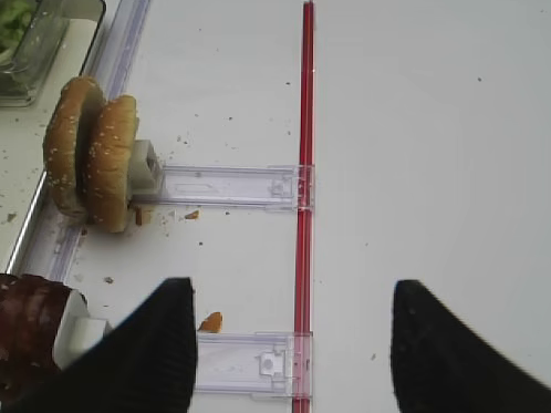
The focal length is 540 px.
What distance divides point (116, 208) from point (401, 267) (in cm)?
19.0

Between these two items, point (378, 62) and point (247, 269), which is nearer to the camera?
point (247, 269)

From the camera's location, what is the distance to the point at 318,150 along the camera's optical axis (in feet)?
1.382

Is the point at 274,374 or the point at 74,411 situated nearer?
the point at 74,411

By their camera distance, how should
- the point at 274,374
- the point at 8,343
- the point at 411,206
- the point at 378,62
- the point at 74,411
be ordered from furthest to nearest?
1. the point at 378,62
2. the point at 411,206
3. the point at 274,374
4. the point at 8,343
5. the point at 74,411

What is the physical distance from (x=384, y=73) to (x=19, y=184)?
306 mm

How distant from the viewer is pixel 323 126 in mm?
434

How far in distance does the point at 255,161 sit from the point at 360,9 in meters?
0.213

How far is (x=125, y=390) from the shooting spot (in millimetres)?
81

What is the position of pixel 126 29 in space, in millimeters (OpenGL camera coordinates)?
(-139, 165, -502)

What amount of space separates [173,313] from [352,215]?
0.963ft

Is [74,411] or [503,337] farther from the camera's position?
[503,337]

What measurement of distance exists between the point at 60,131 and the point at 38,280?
0.292 ft

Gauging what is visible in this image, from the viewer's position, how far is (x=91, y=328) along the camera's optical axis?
12.13 inches

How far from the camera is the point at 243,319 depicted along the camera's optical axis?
350 mm

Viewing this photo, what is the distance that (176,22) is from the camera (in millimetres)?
509

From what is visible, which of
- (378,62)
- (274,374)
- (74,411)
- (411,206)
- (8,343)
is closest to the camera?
(74,411)

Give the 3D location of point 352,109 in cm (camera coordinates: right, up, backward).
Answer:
(6.4, 8.1, -44.5)

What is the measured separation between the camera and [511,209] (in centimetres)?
38.8

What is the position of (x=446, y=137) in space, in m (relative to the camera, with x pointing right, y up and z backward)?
(0.137, 0.055, -0.426)

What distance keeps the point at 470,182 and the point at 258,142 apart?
166 millimetres

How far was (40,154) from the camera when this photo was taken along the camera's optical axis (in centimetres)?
41.4

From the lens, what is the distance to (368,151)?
0.420 metres
